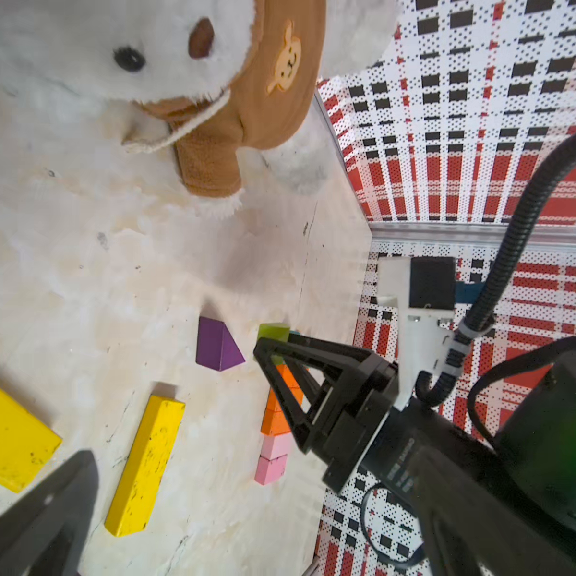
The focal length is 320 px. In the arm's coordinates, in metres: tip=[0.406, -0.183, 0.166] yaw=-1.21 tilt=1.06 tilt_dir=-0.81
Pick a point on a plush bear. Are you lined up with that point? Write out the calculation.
Plush bear: at (218, 66)
Where the gripper would land if it went straight down: (13, 368)
Offset right in the picture ~ 0.050 m
Offset up in the picture ~ 0.136 m
Picture right, in the arm's axes = (cos(yaw), sin(yaw)) = (cos(-1.21), sin(-1.21)) = (0.353, -0.936)
Picture up, in the arm's axes = (-sin(yaw), cos(yaw)) = (0.936, 0.353)
Move = offset right * picture right + offset up * picture up = 0.050 * (0.353, -0.936) + 0.136 * (0.936, 0.353) = (0.145, 0.001) m
Goal = tip + move = (0.406, -0.183) + (0.145, 0.001) = (0.551, -0.182) m
Distance to move = sqrt(0.145**2 + 0.001**2) = 0.145 m
Lined up (within 0.02 m)? 0.145 >= 0.02, so no
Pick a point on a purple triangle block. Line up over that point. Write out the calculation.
Purple triangle block: at (218, 351)
Where the gripper would land if it went straight down: (13, 368)
Offset right in the picture ~ 0.142 m
Offset up in the picture ~ -0.026 m (as if seen from straight overhead; perspective puts the point's pixel above the landing spot)
Picture right, in the arm's axes = (cos(yaw), sin(yaw)) = (cos(-1.21), sin(-1.21)) = (0.353, -0.936)
Picture up, in the arm's axes = (-sin(yaw), cos(yaw)) = (0.936, 0.353)
Move = offset right * picture right + offset up * picture up = 0.142 * (0.353, -0.936) + (-0.026) * (0.936, 0.353) = (0.026, -0.142) m
Goal = tip + move = (0.406, -0.183) + (0.026, -0.142) = (0.432, -0.325) m
Distance to move = sqrt(0.026**2 + (-0.142)**2) = 0.144 m
Lined up before moving (within 0.02 m)? 0.144 >= 0.02, so no
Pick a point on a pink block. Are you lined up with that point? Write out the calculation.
Pink block: at (272, 469)
Where the gripper would land if it went straight down: (13, 368)
Offset right in the picture ~ 0.279 m
Offset up in the picture ~ -0.218 m
Picture right, in the arm's axes = (cos(yaw), sin(yaw)) = (cos(-1.21), sin(-1.21)) = (0.353, -0.936)
Picture up, in the arm's axes = (-sin(yaw), cos(yaw)) = (0.936, 0.353)
Move = offset right * picture right + offset up * picture up = 0.279 * (0.353, -0.936) + (-0.218) * (0.936, 0.353) = (-0.106, -0.338) m
Goal = tip + move = (0.406, -0.183) + (-0.106, -0.338) = (0.300, -0.521) m
Distance to move = sqrt((-0.106)**2 + (-0.338)**2) = 0.354 m
Lined up (within 0.02 m)? 0.354 >= 0.02, so no
